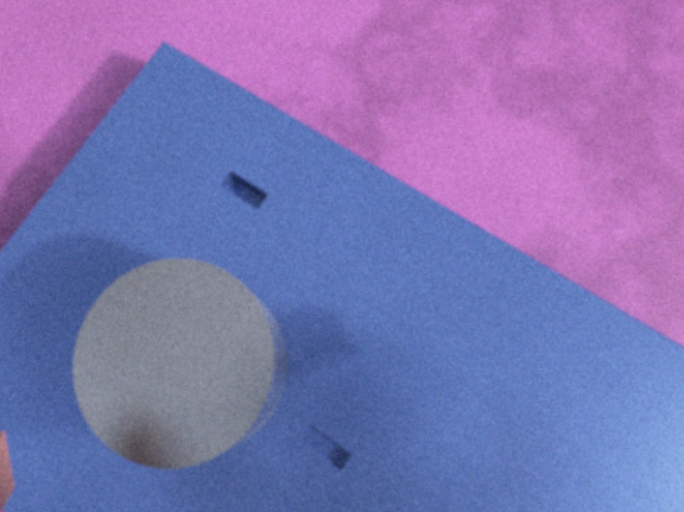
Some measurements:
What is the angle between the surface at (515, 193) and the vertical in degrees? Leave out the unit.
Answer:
90
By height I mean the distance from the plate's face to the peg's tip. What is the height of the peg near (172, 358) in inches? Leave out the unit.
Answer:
1.1
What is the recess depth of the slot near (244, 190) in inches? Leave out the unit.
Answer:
0.3
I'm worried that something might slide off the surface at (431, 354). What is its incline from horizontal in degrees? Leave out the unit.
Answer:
0
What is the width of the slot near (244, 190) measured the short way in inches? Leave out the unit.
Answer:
0.2
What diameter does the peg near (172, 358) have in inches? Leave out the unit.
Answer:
1.5
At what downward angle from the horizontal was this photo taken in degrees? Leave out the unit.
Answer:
78
